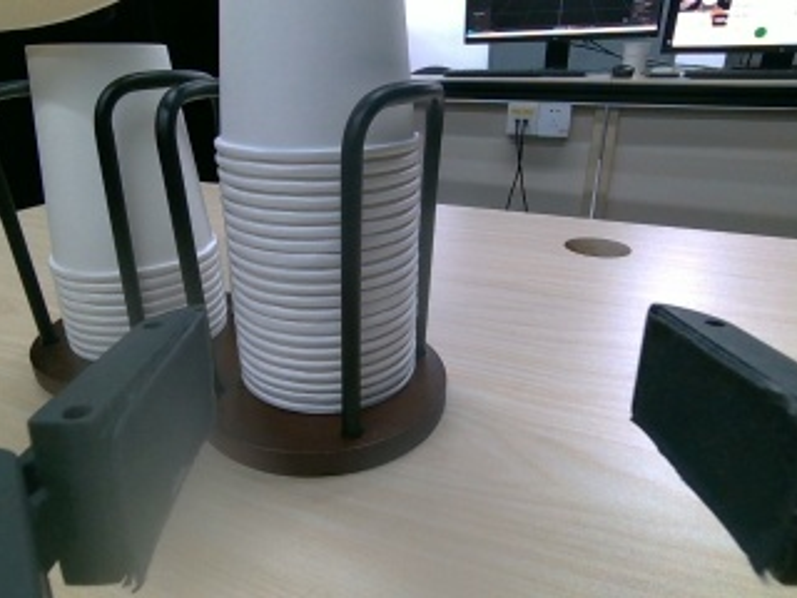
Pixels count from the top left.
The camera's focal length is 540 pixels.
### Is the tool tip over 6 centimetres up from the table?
Yep.

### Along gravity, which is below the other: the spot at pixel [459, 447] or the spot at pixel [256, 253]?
The spot at pixel [459, 447].

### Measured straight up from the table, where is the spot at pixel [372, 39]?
Approx. 14.1 centimetres.

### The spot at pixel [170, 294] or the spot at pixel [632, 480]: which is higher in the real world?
The spot at pixel [170, 294].

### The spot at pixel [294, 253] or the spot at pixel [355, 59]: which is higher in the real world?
The spot at pixel [355, 59].

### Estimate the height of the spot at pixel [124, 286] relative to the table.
Approx. 5.2 centimetres.

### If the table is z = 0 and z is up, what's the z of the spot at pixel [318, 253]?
Approx. 7.6 centimetres.

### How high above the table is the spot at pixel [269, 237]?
Approx. 8.1 centimetres.

